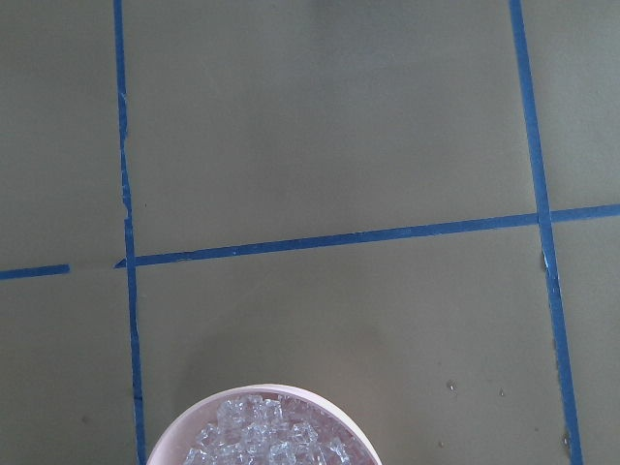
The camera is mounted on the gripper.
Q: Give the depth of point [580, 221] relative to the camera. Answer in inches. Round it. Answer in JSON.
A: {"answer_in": 16}
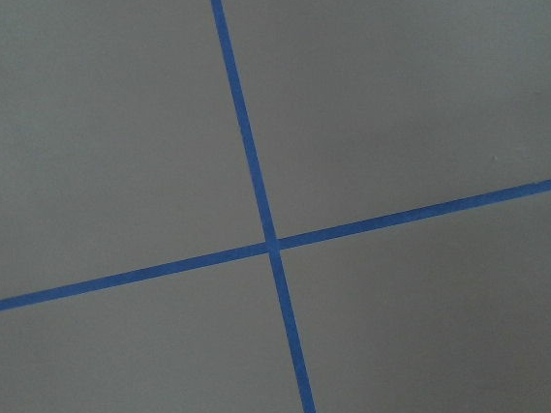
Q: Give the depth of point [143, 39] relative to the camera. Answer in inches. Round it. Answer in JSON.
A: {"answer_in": 17}
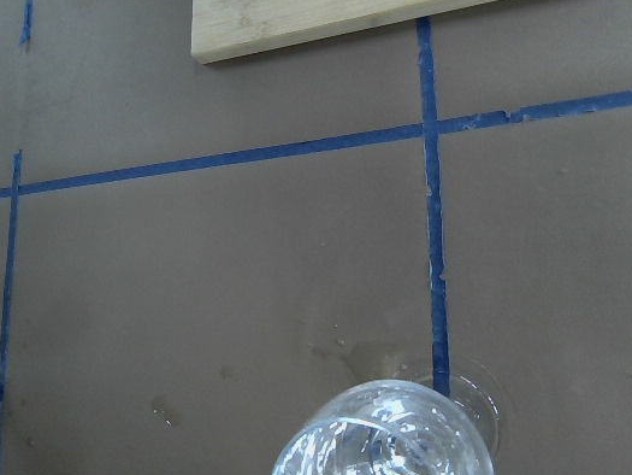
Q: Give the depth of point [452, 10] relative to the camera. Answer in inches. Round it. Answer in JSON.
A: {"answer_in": 16}
